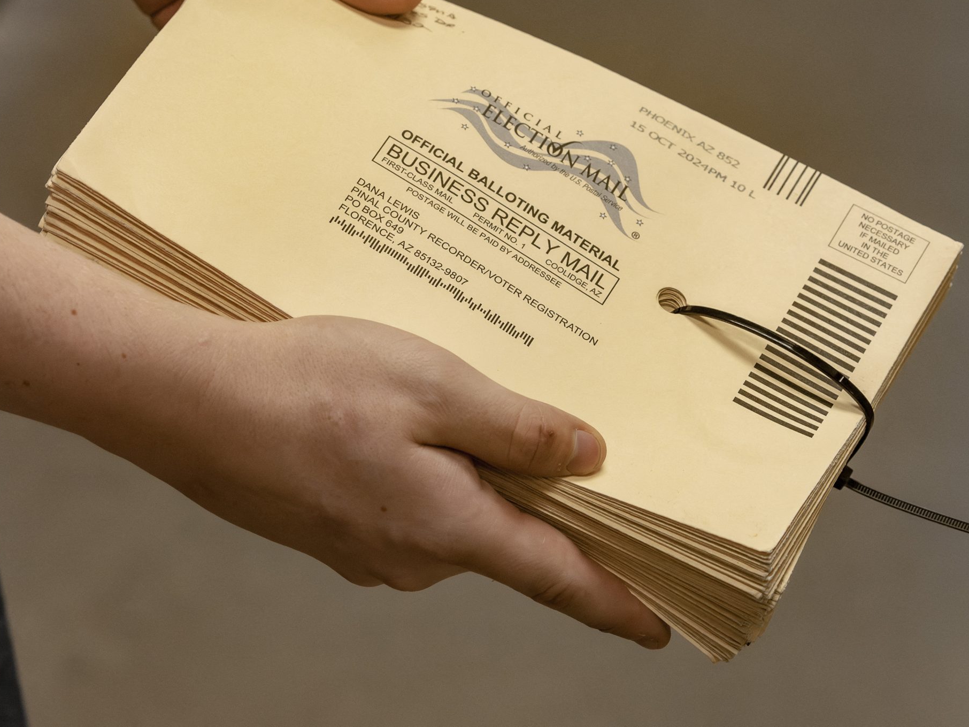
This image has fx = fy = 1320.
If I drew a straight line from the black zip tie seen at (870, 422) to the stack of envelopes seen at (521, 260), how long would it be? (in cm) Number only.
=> 11.3
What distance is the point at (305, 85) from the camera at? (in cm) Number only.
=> 41.0
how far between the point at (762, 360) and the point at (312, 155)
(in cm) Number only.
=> 14.8
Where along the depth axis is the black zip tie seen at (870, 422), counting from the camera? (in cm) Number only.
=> 38.7
